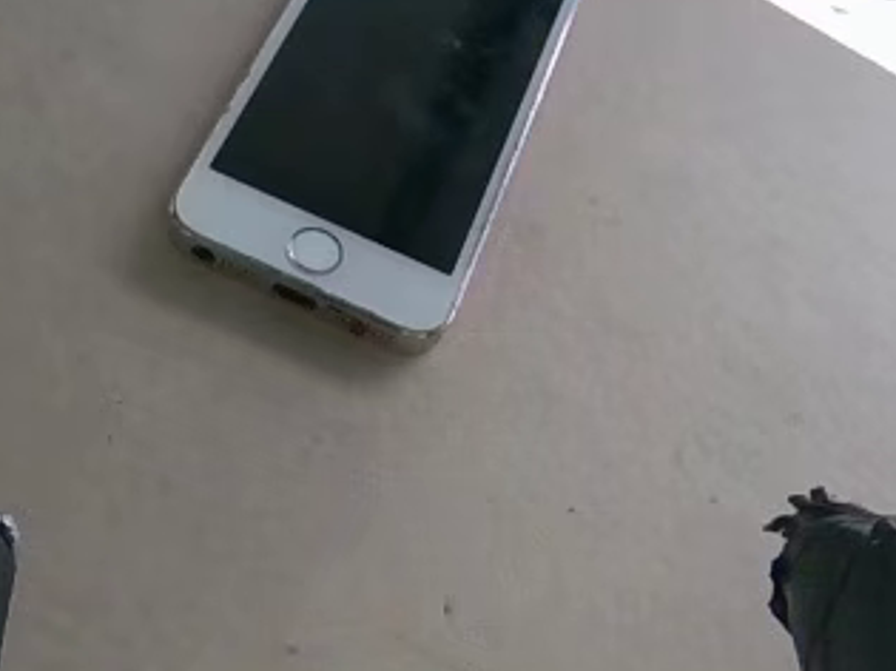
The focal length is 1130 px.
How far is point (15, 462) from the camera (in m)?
0.178
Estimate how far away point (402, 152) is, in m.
0.216
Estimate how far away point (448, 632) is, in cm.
17.8
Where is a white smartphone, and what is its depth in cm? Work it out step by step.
Position in the image: (351, 172)
Endpoints: (259, 51), (514, 163)
Size in pixels = √((514 − 259)² + (163 − 51)²) = 279 px
Real size ≈ 5.5 cm
Distance = focal length × real size / size in pixels = 1130 × 5.5 / 279 = 22.3 cm
